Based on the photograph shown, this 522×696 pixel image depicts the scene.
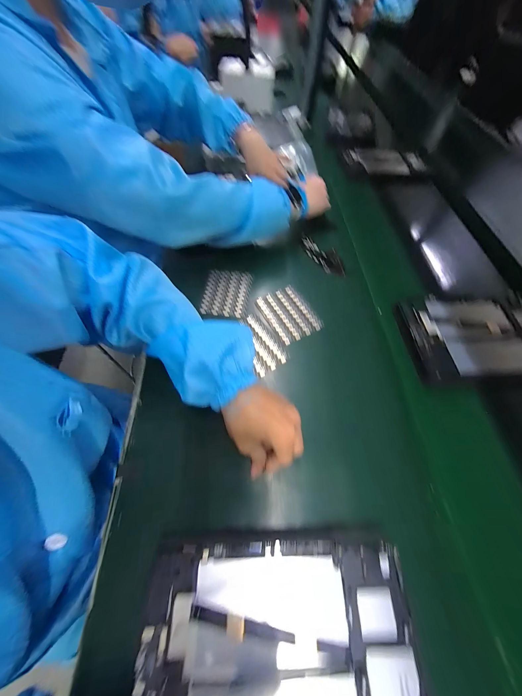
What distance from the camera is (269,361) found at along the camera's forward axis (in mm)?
373

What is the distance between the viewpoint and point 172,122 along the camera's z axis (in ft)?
1.986

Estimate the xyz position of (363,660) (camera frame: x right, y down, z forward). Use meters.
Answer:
(0.088, 0.269, 0.207)

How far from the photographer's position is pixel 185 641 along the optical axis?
8.34 inches

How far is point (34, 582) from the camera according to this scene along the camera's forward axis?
257 mm

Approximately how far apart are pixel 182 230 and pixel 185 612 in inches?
18.76

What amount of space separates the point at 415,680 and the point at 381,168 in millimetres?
963

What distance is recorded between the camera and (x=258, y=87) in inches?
34.54

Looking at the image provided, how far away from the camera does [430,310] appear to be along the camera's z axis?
407 millimetres

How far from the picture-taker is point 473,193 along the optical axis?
3.283 ft

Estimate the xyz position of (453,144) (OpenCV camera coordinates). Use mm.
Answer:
(840, -886, 1049)

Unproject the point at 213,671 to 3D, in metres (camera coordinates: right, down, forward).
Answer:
(-0.040, 0.271, 0.202)

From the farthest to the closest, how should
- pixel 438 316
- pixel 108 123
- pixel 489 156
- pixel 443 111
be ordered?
pixel 443 111
pixel 489 156
pixel 438 316
pixel 108 123

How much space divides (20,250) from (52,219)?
0.260ft

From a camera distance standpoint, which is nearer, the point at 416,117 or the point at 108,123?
the point at 108,123

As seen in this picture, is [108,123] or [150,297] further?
[108,123]

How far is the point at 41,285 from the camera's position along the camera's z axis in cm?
20.7

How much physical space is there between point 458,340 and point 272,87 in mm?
1099

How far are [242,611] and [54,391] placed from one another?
0.873 ft

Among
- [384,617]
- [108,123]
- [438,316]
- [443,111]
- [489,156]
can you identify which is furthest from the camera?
[443,111]

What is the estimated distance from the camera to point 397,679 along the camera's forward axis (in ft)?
0.665

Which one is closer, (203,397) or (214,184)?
(203,397)

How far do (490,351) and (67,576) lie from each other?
64.1cm
